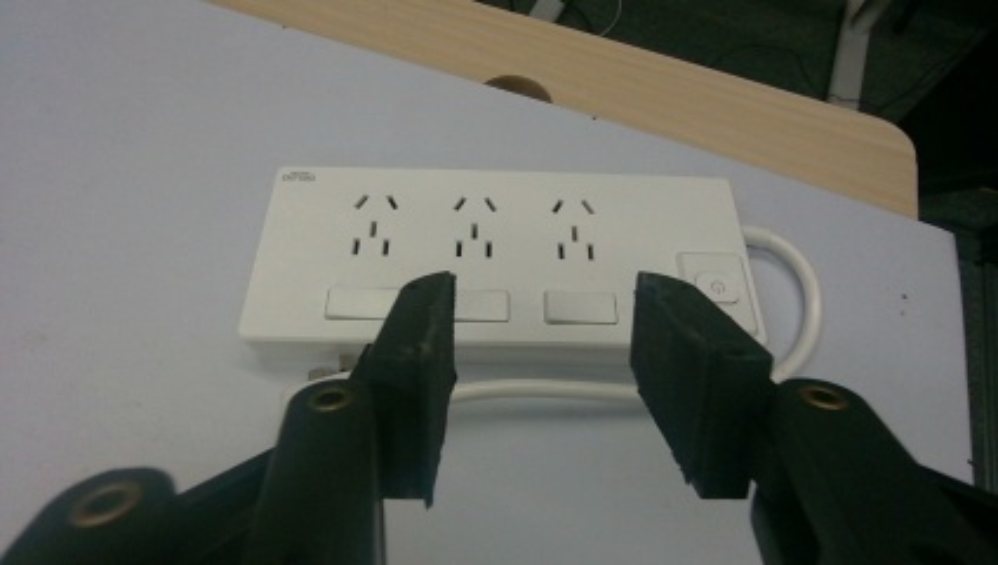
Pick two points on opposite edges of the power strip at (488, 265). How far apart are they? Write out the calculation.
Actual size: about 21.0 cm
Edges: (257, 258), (749, 274)
Apparent size = sqrt((749 - 257)^2 + (274 - 258)^2) = 492 px
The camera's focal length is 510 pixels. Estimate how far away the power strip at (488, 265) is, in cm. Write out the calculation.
Distance from the camera = focal length * actual size / apparent size = 510 * 21.0 / 492 = 21.8 cm
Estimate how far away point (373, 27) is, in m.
0.352
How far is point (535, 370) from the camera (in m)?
0.221
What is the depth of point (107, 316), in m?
0.227
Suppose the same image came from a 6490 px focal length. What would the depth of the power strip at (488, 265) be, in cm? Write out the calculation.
Distance from the camera = focal length * actual size / apparent size = 6490 * 21.0 / 492 = 277.0 cm
